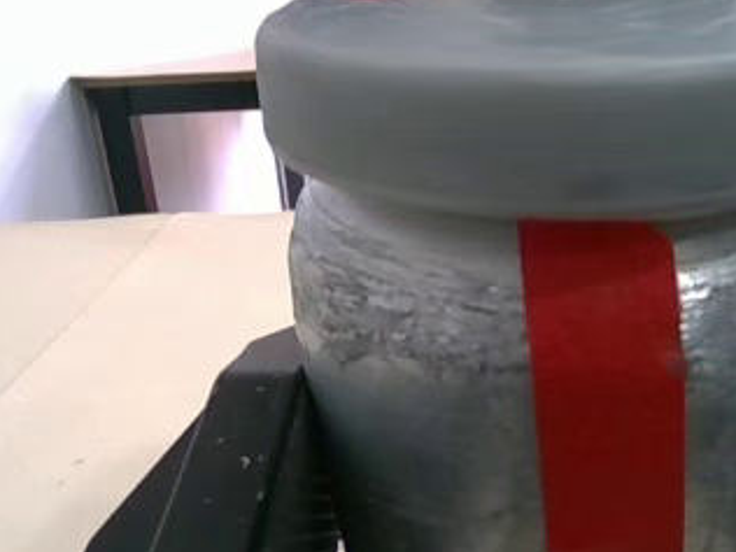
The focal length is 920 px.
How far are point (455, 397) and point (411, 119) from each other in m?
0.019

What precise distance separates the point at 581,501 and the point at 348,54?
35 millimetres

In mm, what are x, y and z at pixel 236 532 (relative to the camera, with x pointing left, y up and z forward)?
(9, -18, 65)

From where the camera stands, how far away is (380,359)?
67 mm

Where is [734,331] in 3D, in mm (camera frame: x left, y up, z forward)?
(-25, -4, 59)

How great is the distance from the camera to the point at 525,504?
0.064 metres

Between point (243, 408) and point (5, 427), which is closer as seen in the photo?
point (243, 408)

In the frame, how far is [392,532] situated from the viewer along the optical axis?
0.072m

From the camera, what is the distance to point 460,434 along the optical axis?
0.210 ft

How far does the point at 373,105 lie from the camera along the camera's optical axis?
0.061 m

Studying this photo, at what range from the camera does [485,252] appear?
0.061m

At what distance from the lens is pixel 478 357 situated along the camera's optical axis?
0.202 ft

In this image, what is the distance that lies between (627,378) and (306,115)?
0.094 feet

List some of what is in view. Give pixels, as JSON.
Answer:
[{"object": "flat round grey lid", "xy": [574, 68]}]

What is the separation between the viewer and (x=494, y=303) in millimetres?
61

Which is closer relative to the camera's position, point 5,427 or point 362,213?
point 362,213
